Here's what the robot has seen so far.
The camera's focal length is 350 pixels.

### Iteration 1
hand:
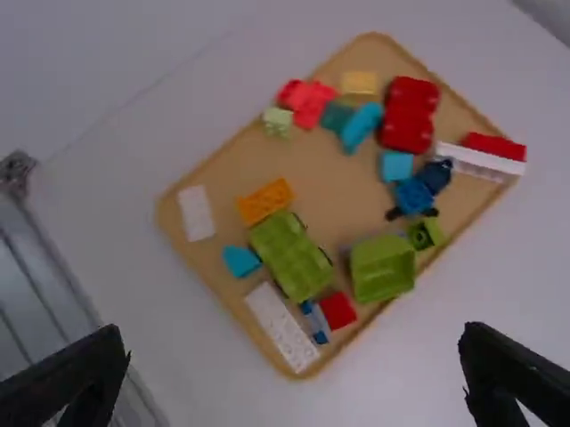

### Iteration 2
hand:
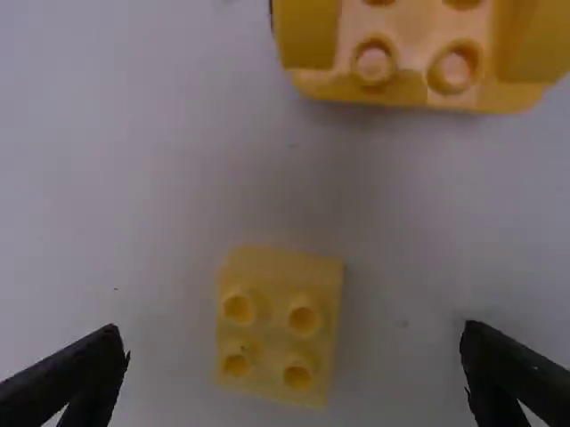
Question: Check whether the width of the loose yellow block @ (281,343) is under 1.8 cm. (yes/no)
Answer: No

